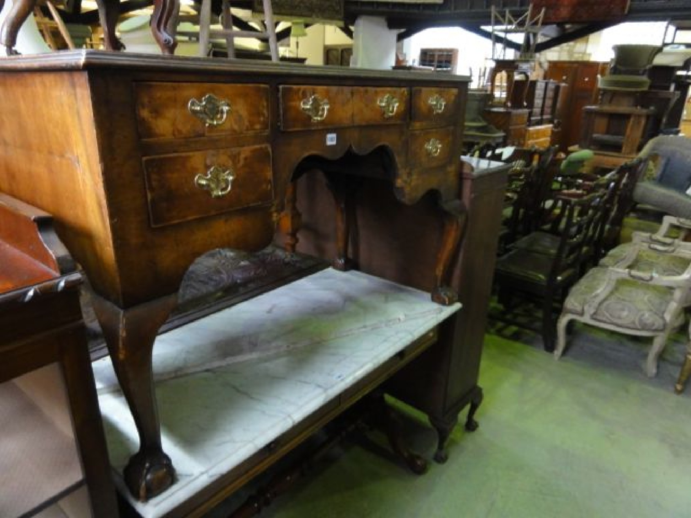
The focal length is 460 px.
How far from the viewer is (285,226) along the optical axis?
2.00 m

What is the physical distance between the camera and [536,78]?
8.10m

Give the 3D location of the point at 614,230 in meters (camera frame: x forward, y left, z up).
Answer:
(3.84, -2.22, 0.24)

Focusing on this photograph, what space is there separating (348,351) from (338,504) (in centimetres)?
75

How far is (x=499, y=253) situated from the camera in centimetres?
343

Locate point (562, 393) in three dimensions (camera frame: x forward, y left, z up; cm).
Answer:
(240, -112, -69)

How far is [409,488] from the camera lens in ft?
5.96

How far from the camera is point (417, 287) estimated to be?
5.78 feet

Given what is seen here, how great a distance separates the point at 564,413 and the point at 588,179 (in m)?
2.63

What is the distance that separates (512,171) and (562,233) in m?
1.29

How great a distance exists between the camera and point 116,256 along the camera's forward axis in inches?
28.6

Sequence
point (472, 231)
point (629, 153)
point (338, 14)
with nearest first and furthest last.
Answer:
point (472, 231) → point (629, 153) → point (338, 14)

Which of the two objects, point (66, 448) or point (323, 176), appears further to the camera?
point (323, 176)

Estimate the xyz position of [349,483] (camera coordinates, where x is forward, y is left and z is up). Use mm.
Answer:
(1833, -14, -885)

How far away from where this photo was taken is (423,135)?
4.28 ft

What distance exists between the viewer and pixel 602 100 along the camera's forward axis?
5.64 metres

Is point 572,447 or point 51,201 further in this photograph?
point 572,447

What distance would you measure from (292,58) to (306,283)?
4161mm

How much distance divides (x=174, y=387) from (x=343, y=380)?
426mm

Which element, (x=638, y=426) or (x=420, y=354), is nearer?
(x=420, y=354)

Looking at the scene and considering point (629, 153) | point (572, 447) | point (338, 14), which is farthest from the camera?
point (338, 14)

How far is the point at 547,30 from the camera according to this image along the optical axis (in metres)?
7.12

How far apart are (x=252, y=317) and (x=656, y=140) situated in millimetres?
4565
